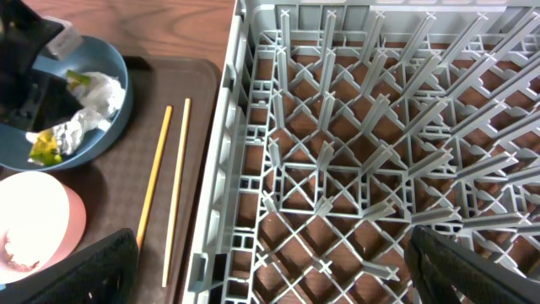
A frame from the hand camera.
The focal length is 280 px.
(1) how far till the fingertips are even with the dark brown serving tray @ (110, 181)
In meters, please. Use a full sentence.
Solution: Along where the gripper points, the separation between its tips and the dark brown serving tray @ (110, 181) is 0.236 m.
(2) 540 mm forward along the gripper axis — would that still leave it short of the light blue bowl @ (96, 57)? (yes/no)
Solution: No.
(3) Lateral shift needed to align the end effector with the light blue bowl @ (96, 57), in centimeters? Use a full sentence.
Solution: The lateral move that lines the hand up with the light blue bowl @ (96, 57) is 25.0 cm to the left.
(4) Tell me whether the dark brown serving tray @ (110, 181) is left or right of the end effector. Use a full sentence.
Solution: Aligning the TCP with the dark brown serving tray @ (110, 181) requires a shift to the left.
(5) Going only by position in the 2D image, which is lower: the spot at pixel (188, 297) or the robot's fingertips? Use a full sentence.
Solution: In the 2D image, the spot at pixel (188, 297) appears lower than the robot's fingertips.
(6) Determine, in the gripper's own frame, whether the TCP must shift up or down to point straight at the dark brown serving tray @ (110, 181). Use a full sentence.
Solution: In gripper coordinates, pointing straight at the dark brown serving tray @ (110, 181) requires the gripper to move down.
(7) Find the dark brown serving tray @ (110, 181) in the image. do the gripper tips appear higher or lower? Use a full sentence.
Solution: The gripper tips are lower in the image.
